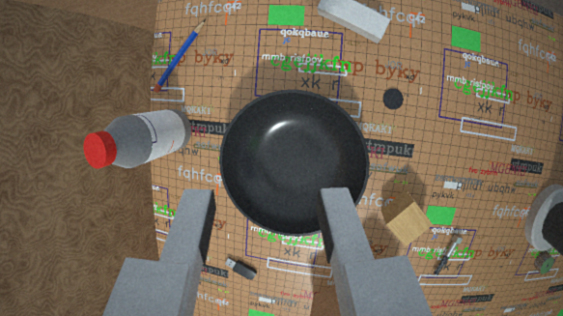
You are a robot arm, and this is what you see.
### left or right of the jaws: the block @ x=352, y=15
right

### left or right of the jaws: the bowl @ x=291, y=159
right

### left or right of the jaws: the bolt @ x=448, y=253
right

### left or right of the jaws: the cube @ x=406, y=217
right

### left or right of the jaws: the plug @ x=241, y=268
left

